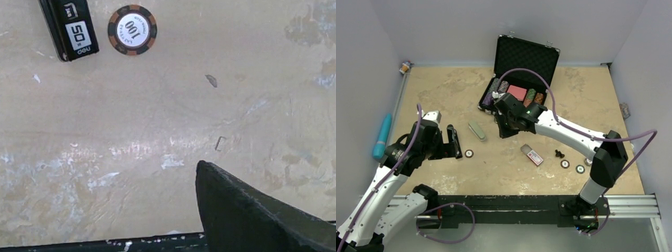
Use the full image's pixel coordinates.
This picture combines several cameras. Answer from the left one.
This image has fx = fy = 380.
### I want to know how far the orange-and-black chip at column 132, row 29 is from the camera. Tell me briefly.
Measured from the camera, the orange-and-black chip at column 132, row 29 is 30.1 cm away.

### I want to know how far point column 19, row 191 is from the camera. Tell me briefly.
Measured from the camera, point column 19, row 191 is 30.3 cm away.

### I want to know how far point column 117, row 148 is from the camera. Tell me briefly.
Measured from the camera, point column 117, row 148 is 32.3 cm away.

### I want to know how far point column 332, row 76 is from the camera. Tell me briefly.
Measured from the camera, point column 332, row 76 is 37.8 cm away.

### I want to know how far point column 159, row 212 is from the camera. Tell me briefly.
Measured from the camera, point column 159, row 212 is 35.1 cm away.

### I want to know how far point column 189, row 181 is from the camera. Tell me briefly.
Measured from the camera, point column 189, row 181 is 35.4 cm away.

